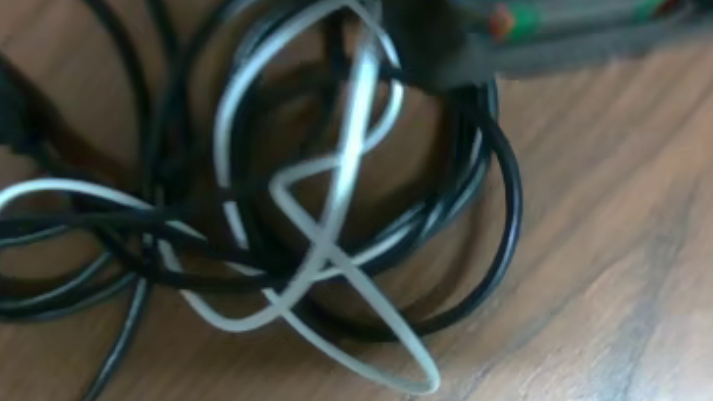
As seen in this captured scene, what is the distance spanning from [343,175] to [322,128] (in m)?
0.017

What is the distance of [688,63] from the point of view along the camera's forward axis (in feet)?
0.608

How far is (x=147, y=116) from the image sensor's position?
8.28 inches

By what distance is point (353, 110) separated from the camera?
196 millimetres

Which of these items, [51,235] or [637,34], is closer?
[637,34]

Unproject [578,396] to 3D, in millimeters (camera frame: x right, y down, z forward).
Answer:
(65, 57, 177)

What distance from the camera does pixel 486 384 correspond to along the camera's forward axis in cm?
18.2

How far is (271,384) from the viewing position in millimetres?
193

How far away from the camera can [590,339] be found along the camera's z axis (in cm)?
17.9

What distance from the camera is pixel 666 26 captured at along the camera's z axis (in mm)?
105

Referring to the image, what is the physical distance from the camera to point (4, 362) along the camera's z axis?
0.682 feet

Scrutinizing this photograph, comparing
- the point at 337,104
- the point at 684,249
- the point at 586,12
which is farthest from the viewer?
the point at 337,104

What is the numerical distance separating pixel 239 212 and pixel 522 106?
9.1cm

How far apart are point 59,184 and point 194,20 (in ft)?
0.221

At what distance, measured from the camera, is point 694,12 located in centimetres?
10.5

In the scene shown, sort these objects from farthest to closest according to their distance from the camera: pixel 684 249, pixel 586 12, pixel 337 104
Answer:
pixel 337 104 > pixel 684 249 > pixel 586 12

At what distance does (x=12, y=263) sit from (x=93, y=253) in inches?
1.10

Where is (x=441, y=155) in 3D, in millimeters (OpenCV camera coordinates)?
(26, -13, 193)

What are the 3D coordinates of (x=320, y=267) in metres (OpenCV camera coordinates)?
(-0.011, 0.020, 0.190)

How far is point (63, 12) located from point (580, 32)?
181 mm

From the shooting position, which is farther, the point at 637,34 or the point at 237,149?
the point at 237,149

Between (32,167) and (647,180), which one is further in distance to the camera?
(32,167)

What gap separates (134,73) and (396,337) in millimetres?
119
